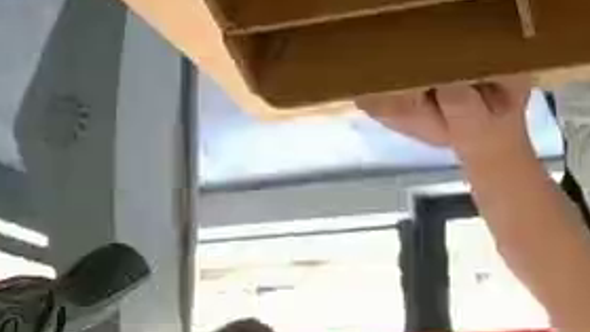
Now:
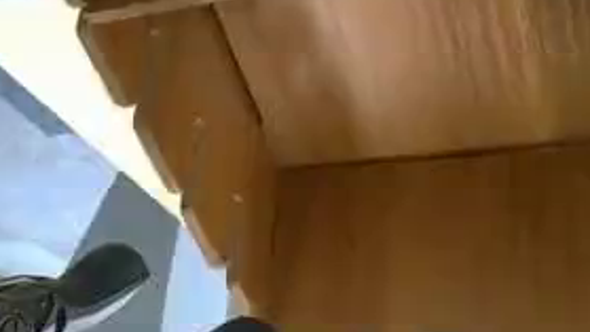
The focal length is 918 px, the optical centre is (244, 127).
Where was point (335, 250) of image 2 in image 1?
out of view
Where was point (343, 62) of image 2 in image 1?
out of view
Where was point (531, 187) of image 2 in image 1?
out of view
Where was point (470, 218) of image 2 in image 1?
out of view
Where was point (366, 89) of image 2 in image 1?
out of view
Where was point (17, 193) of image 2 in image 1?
out of view
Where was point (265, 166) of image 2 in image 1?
out of view
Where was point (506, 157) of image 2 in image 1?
out of view
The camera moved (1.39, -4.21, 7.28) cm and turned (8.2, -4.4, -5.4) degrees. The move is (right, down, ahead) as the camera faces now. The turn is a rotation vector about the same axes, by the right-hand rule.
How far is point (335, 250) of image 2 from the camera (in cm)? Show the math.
In image 1: out of view, so can't triangulate
Depth ≈ 23.8 cm
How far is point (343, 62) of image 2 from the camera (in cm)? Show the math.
In image 1: out of view, so can't triangulate
Depth ≈ 22.9 cm
